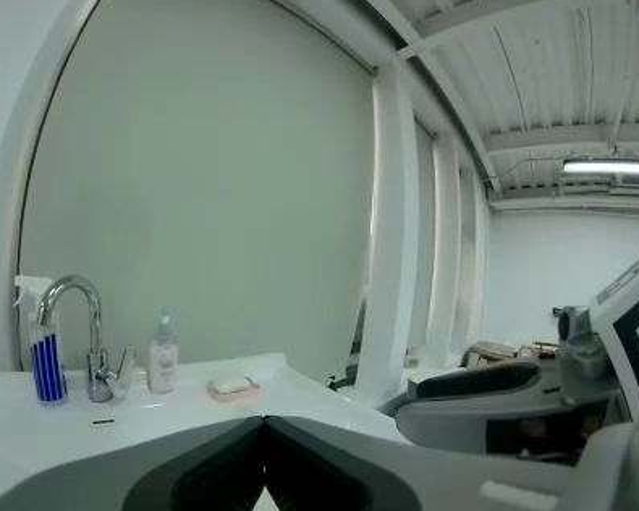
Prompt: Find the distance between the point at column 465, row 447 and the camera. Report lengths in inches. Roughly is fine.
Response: 4

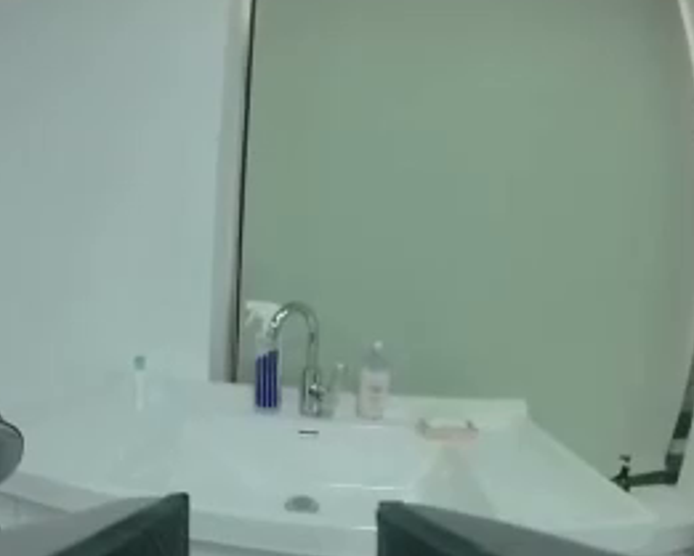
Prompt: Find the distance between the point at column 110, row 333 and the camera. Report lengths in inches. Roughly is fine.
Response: 36

